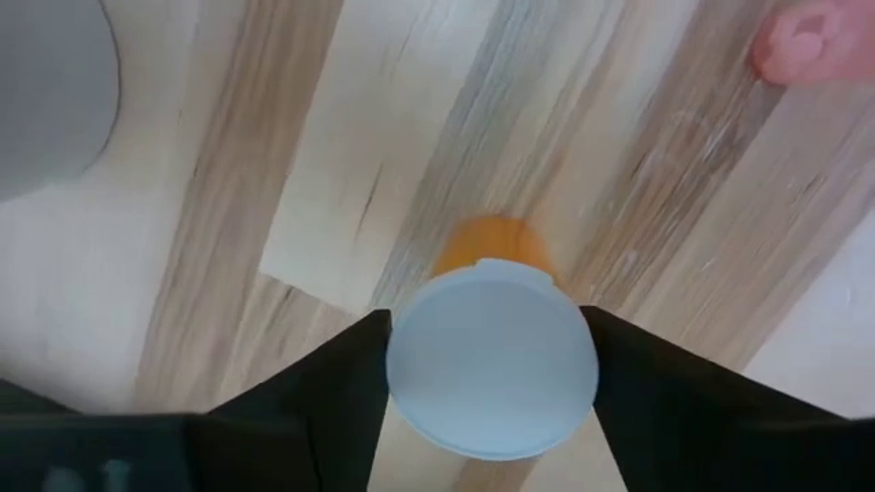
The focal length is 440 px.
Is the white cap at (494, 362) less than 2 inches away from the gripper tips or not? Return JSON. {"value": true}
